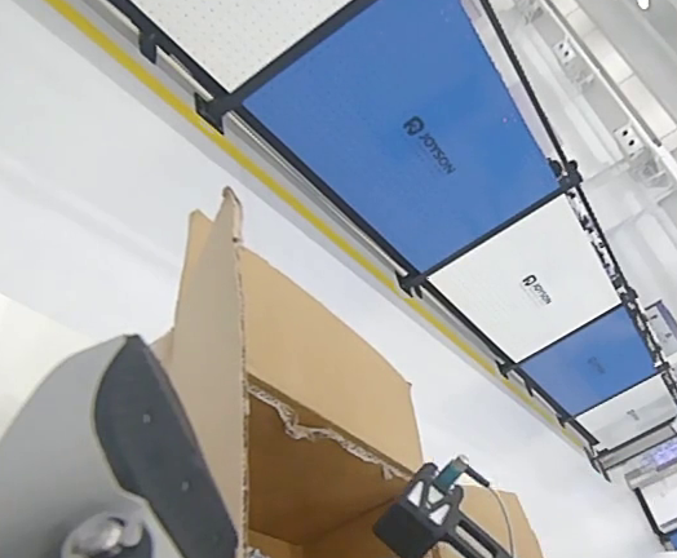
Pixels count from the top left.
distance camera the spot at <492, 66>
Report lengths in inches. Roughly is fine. From where the picture was taken, the spot at <492, 66> is about 104 in away.
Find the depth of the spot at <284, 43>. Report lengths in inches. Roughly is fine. Along the camera's viewing axis, the spot at <284, 43> is 97 in out.
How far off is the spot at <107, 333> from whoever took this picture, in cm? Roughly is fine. The spot at <107, 333> lies at roughly 153 cm from the camera.
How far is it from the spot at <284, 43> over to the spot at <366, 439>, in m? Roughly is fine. The 3D distance between the spot at <284, 43> and the spot at <366, 439> comes to 2.17 m.
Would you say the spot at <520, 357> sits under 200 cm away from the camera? no
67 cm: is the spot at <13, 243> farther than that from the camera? yes
